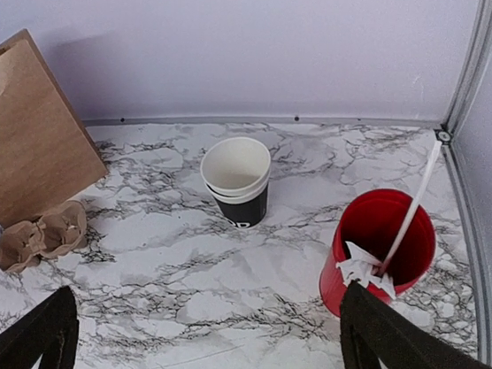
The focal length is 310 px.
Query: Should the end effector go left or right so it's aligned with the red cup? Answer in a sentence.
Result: For the red cup, it's right.
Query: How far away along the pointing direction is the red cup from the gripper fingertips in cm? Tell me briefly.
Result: Looks like 18.2 centimeters.
